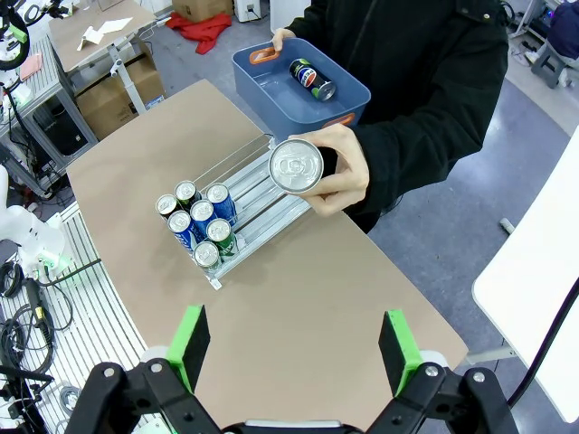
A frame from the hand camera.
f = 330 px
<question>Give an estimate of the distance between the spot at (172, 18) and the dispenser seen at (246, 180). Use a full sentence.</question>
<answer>The direct distance between the spot at (172, 18) and the dispenser seen at (246, 180) works out to 9.9 feet.</answer>
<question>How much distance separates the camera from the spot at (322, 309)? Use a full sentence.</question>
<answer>From the lens, the spot at (322, 309) is about 2.4 feet away.</answer>
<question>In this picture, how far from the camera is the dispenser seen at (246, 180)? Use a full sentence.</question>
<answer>In this image, the depth of the dispenser seen at (246, 180) is roughly 2.9 feet.</answer>
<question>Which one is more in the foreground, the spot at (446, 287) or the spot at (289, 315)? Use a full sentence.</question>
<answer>Of the spot at (446, 287) and the spot at (289, 315), the lower depth value goes to the spot at (289, 315).</answer>
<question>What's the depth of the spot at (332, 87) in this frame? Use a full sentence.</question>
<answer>From the viewpoint of this photo, the spot at (332, 87) is 2.2 feet away.</answer>
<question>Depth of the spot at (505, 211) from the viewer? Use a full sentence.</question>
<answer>By my estimate, the spot at (505, 211) is 6.0 feet from the camera.</answer>
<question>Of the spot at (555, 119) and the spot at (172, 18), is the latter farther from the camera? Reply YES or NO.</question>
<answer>YES.</answer>
